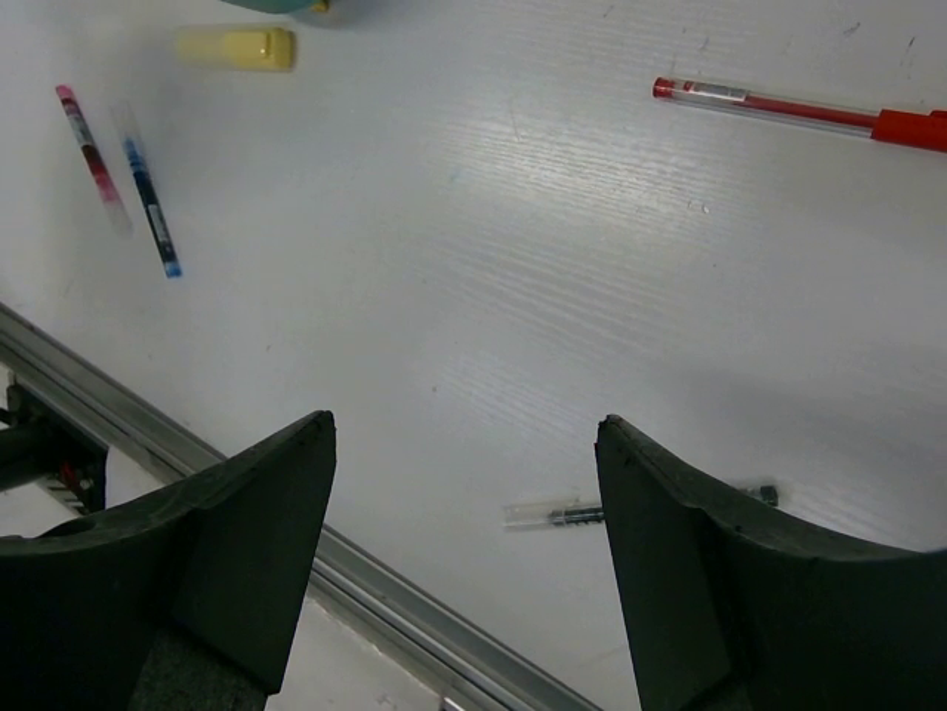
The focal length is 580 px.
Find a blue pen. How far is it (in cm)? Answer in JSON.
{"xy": [123, 117], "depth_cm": 45.7}
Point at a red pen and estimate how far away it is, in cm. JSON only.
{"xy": [110, 196], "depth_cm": 48.3}
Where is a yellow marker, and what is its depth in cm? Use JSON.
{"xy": [252, 48], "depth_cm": 35.1}
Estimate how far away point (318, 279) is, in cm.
37.5
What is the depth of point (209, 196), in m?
0.42
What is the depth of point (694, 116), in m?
0.24
